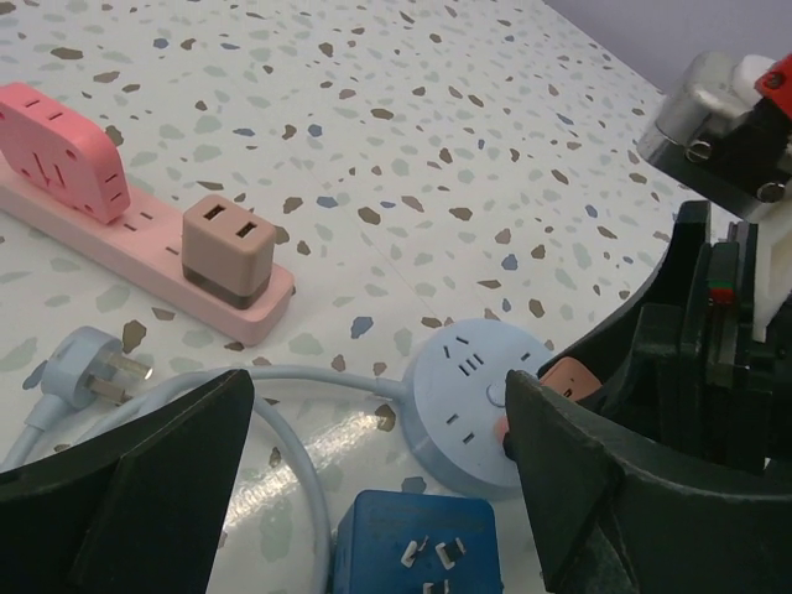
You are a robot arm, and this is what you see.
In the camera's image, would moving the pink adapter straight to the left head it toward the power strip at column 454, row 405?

No.

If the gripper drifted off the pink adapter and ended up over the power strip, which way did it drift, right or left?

Right.

